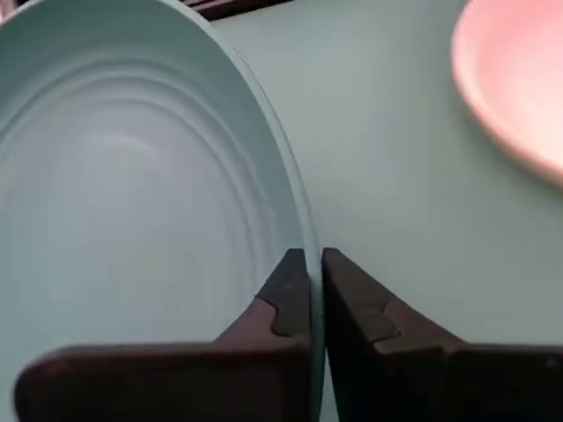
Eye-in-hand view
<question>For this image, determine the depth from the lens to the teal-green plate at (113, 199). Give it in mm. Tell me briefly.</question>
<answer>The depth of the teal-green plate at (113, 199) is 145 millimetres.</answer>
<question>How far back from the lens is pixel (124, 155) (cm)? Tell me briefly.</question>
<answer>Along the camera's viewing axis, pixel (124, 155) is 14.5 centimetres out.</answer>
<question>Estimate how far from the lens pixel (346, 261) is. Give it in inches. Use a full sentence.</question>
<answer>Seen from the camera, pixel (346, 261) lies at a depth of 3.8 inches.</answer>
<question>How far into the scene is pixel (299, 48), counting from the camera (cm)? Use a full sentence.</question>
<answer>Relative to the camera, pixel (299, 48) sits at a depth of 23.8 centimetres.</answer>
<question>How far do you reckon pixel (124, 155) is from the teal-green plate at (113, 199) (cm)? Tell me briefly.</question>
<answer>Pixel (124, 155) and the teal-green plate at (113, 199) are 1.8 centimetres apart.</answer>
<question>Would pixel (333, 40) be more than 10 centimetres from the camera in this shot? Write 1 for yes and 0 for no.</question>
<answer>1</answer>
